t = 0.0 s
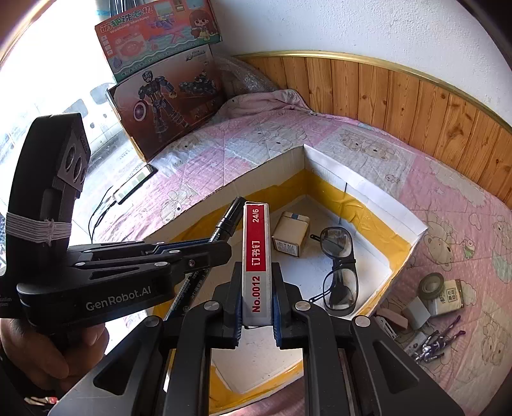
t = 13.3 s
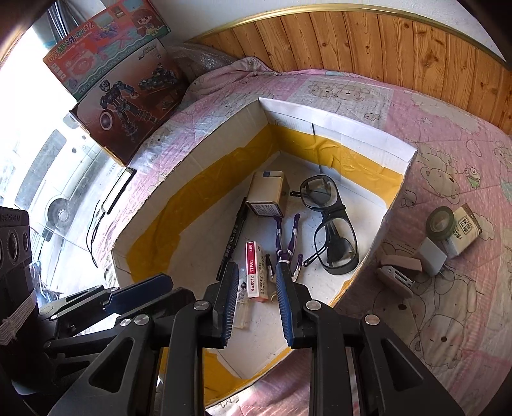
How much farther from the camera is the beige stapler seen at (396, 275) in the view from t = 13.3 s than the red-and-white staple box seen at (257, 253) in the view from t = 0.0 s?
0.077 metres
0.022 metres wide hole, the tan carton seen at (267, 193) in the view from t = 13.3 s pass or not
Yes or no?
no
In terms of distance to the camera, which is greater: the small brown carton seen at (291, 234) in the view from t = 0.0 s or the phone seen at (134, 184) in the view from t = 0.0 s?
the phone
